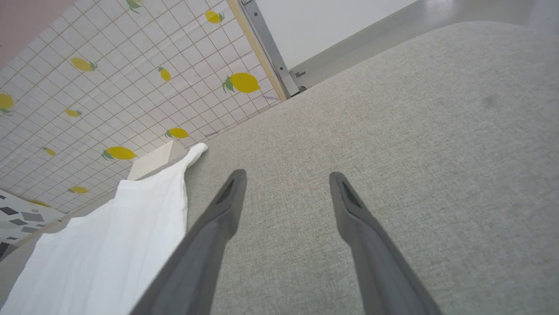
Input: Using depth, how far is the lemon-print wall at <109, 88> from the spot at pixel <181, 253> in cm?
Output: 85.9 cm
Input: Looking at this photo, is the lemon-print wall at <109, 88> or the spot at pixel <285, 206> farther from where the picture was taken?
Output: The lemon-print wall at <109, 88>
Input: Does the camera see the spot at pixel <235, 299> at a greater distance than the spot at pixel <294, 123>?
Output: No
